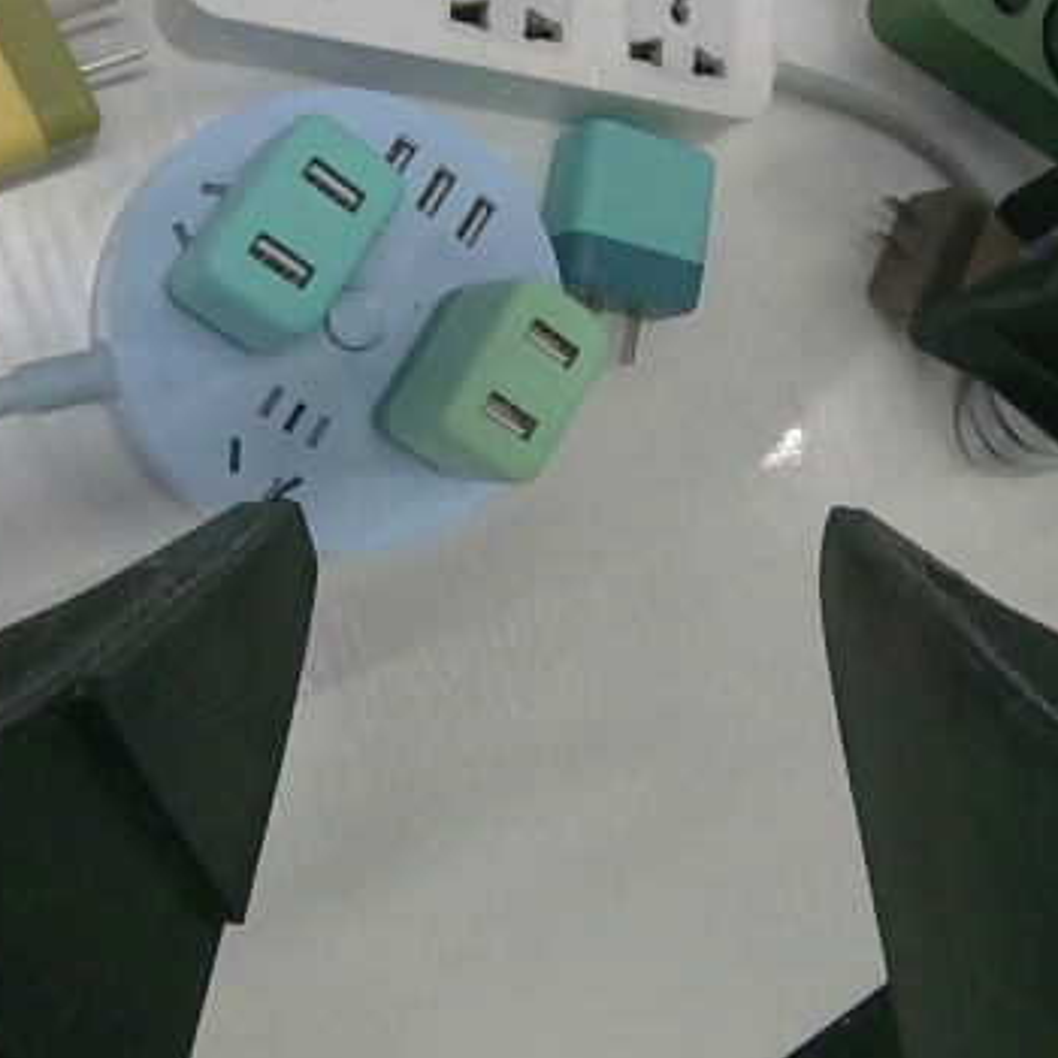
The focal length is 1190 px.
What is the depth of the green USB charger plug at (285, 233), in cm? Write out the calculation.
True size: about 2.7 cm
Edge pixels: (226, 194), (350, 276)
Apparent size = sqrt((350 - 226)^2 + (276 - 194)^2) = 149 px
Distance from the camera = focal length * true size / apparent size = 1190 * 2.7 / 149 = 21.6 cm
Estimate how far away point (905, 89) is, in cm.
38.9
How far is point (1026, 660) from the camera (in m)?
0.091
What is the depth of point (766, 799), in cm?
35.9
